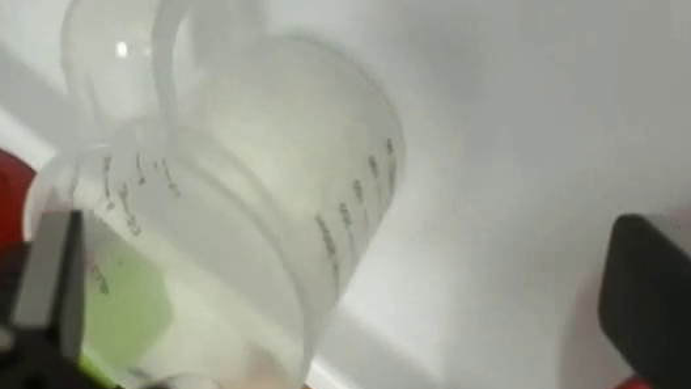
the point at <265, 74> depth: 25.8 centimetres.
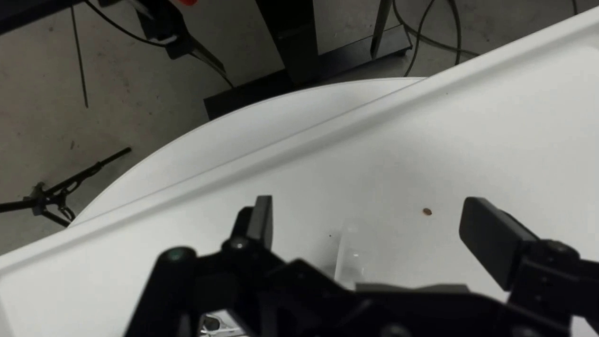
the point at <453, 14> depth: 101.4 centimetres.
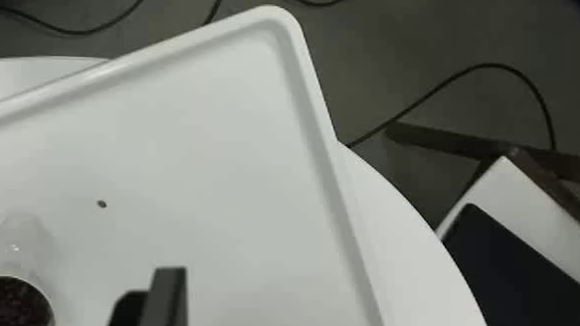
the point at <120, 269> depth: 61.2 centimetres.
